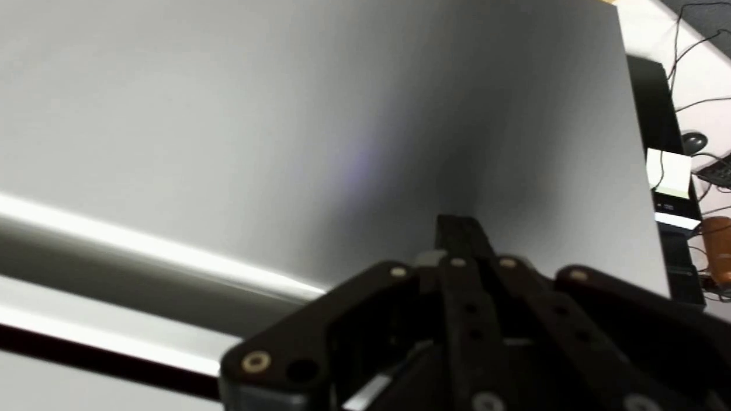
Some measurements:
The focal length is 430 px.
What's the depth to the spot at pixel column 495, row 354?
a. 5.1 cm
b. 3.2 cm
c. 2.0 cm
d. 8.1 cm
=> d
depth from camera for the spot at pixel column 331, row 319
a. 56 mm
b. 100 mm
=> b
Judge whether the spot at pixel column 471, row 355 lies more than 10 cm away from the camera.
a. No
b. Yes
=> a
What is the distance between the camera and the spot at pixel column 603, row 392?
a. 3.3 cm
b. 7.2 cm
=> b
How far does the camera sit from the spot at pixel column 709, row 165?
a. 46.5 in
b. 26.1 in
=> a
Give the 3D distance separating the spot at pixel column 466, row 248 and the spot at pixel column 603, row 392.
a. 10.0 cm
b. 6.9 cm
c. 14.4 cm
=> b
